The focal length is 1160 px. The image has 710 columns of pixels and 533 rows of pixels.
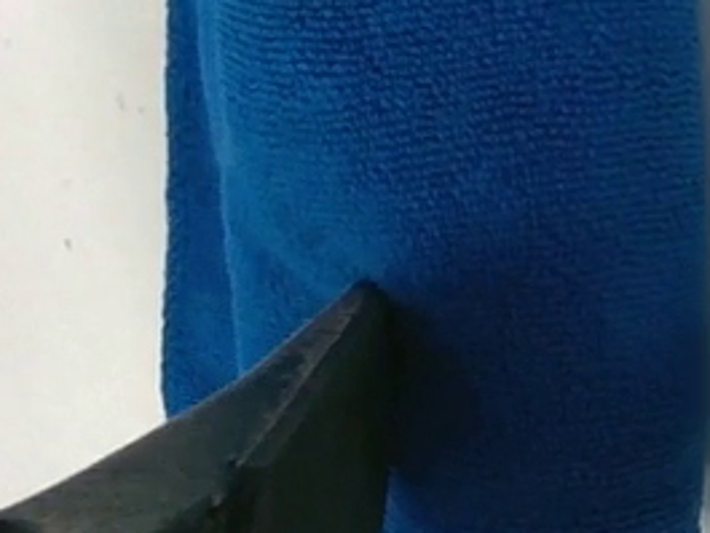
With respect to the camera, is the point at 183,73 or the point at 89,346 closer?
the point at 183,73

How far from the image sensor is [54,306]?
29.9cm

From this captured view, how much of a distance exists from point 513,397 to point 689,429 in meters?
0.025

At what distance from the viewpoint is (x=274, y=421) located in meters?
0.101

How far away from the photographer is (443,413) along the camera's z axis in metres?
0.146

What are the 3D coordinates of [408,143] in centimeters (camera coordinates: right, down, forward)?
(0.7, -1.4, 13.7)

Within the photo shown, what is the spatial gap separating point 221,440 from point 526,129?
5.5cm

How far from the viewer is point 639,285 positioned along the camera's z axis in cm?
13.9

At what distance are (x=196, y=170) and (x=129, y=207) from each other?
0.051 m

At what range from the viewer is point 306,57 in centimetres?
13.9

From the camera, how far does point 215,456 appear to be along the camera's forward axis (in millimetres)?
95

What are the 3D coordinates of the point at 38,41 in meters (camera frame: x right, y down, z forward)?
(-0.074, -0.055, 0.294)

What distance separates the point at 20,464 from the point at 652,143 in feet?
0.746

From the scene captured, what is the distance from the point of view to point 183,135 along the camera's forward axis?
225 millimetres

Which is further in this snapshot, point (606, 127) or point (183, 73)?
point (183, 73)

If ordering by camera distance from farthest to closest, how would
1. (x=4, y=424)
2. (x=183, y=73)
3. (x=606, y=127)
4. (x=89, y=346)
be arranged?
(x=4, y=424)
(x=89, y=346)
(x=183, y=73)
(x=606, y=127)

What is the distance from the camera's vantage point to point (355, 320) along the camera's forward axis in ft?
0.427

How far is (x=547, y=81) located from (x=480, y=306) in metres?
0.028

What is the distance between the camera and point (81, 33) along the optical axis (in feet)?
0.914

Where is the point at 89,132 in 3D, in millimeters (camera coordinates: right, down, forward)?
(-59, -31, 279)

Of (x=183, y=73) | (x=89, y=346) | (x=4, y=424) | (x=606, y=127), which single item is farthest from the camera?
(x=4, y=424)

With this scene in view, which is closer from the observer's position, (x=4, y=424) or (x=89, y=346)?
(x=89, y=346)

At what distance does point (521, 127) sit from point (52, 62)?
0.601ft
